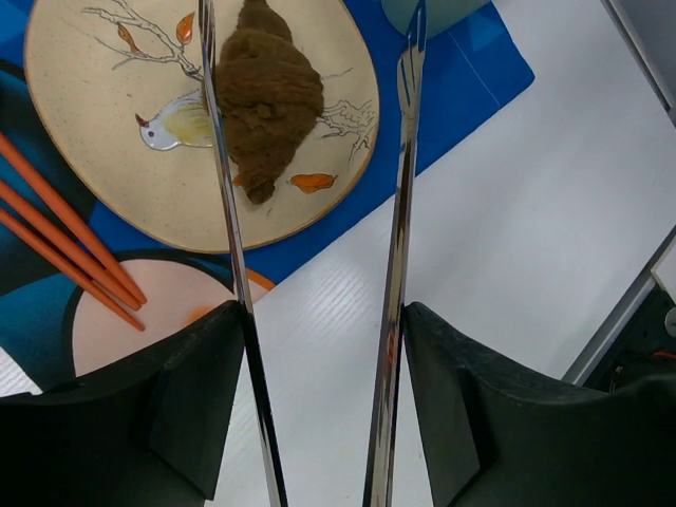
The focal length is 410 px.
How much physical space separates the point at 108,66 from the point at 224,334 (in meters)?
0.209

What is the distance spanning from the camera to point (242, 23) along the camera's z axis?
0.796 ft

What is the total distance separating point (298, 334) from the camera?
293 millimetres

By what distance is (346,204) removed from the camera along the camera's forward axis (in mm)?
297

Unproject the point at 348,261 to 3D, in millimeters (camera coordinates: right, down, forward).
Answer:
(5, 1, 304)

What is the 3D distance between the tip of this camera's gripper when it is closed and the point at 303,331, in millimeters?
150

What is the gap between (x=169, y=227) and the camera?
0.243m

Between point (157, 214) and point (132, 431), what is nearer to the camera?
point (132, 431)

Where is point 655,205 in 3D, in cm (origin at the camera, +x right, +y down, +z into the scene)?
(31.6, -5.4, 41.0)

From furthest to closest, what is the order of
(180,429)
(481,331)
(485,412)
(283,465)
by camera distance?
(481,331) > (283,465) > (180,429) > (485,412)

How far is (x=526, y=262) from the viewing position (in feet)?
1.174

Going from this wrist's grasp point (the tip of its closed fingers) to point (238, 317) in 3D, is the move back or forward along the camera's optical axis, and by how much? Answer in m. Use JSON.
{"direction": "back", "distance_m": 0.018}

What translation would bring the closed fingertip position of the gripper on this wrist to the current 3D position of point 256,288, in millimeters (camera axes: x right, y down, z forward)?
(-51, 3, 127)

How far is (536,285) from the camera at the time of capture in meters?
0.362

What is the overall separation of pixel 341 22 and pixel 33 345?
0.277m

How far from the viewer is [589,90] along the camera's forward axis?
0.378 meters

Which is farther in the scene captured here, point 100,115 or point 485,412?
point 100,115

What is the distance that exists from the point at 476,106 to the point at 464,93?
1.5cm

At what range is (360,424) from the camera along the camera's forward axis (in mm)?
310

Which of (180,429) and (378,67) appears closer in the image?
(180,429)

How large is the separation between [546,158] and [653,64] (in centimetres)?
17.2

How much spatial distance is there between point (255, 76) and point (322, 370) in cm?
19.8

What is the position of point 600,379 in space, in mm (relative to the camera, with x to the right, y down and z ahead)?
(240, 111, 379)

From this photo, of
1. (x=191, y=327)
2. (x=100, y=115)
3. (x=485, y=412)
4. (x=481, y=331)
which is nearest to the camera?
(x=485, y=412)

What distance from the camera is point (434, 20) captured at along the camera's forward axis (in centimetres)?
29.2

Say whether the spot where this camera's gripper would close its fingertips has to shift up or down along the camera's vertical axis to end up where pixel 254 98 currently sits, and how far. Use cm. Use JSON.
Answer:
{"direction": "up", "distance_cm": 10.5}

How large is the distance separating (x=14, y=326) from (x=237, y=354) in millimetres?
187
